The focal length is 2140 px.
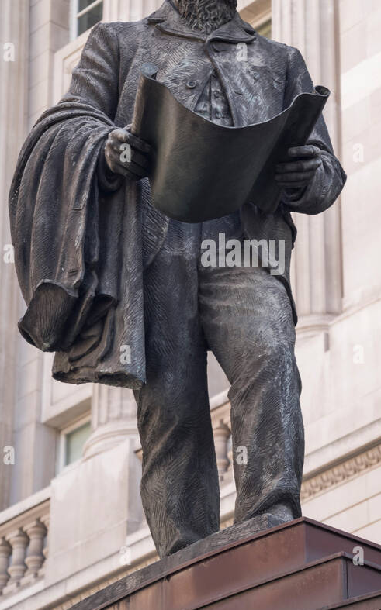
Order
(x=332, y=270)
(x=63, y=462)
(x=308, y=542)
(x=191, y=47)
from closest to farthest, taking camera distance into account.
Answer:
(x=308, y=542) < (x=191, y=47) < (x=332, y=270) < (x=63, y=462)

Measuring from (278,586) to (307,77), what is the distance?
2.80 m

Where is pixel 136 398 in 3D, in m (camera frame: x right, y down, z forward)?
(-0.24, 0.41, 9.47)

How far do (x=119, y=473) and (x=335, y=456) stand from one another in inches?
169

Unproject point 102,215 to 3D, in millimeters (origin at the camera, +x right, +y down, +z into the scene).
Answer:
(-387, -394, 9369)

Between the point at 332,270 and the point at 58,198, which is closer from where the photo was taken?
the point at 58,198

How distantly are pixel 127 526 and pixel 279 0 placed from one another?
634 centimetres

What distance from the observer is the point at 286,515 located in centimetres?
876

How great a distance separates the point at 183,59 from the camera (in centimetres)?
967

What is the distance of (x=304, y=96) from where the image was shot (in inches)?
352

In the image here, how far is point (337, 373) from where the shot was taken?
21.7 meters

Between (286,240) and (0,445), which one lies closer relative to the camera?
(286,240)

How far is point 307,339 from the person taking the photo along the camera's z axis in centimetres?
2248

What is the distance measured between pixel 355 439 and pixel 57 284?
1188 centimetres

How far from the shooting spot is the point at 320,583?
7.93 metres

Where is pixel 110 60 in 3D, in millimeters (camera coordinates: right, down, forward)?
(-366, -1124, 9817)

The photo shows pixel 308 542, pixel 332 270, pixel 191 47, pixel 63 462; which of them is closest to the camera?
pixel 308 542

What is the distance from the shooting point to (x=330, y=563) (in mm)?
7926

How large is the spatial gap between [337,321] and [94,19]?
31.6 feet

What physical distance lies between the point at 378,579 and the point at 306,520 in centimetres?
35

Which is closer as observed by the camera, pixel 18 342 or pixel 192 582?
pixel 192 582

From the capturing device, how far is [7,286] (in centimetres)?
2952

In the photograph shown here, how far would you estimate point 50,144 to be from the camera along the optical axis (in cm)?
949
